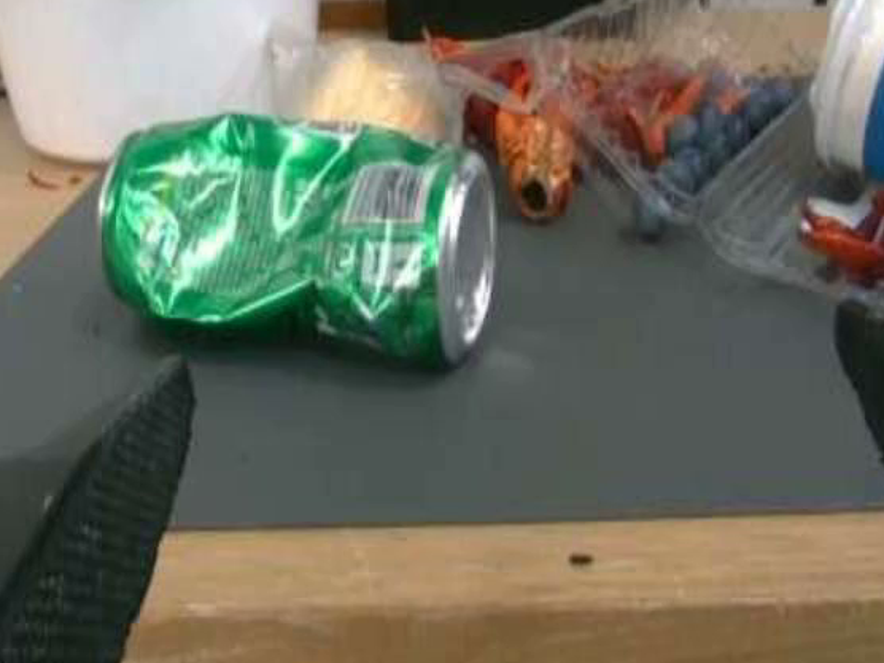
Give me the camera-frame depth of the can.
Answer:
27.6 cm
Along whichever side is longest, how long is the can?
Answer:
14.5 cm
